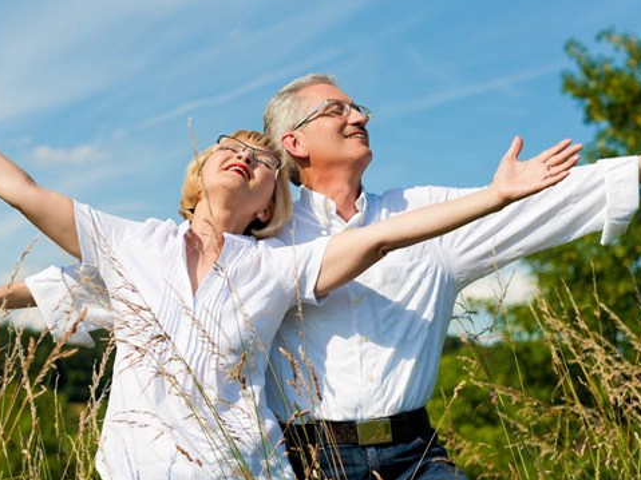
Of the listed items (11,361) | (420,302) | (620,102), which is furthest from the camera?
(620,102)

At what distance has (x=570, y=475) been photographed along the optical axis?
150 inches

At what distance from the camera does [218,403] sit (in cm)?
259

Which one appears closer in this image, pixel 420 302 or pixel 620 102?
pixel 420 302

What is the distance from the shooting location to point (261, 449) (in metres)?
2.60

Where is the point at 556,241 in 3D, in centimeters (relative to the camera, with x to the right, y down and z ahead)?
(78, 0, 314)

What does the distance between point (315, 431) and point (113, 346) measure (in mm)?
686

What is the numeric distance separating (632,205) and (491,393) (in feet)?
2.44

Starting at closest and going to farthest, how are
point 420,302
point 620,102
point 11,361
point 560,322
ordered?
point 11,361 → point 420,302 → point 560,322 → point 620,102

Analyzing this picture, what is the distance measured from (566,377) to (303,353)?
4.78ft

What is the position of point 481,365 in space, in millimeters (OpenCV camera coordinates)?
(523, 410, 3093)

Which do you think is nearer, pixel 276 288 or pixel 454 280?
pixel 276 288

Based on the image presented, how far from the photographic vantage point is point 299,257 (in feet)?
9.08

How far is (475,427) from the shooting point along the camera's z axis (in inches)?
530

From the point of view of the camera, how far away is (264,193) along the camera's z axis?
9.75 ft

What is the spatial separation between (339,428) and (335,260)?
538mm

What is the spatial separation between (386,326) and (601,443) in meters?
1.05

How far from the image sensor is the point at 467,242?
3160 millimetres

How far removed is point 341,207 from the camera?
3285mm

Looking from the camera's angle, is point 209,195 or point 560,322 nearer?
point 209,195

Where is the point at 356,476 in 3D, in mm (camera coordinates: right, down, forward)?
(107, 710, 2835)

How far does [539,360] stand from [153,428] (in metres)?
12.0

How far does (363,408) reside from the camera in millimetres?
2874
